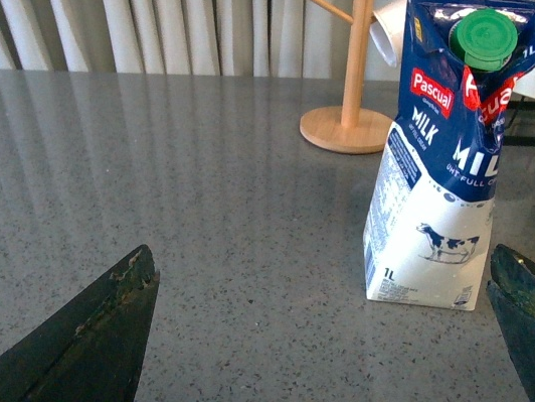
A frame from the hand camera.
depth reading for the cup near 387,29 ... 432 mm
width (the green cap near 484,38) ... 30 mm
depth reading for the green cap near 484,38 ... 199 mm
